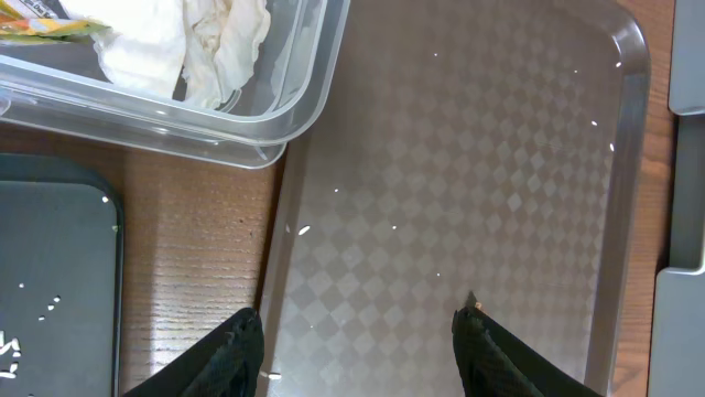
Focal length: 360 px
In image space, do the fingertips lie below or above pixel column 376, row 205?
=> below
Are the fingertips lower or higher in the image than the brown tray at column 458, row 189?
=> lower
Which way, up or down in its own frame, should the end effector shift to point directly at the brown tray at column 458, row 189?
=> down
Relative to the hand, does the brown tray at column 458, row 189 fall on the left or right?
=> right
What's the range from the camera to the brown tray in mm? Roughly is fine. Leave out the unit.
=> 248
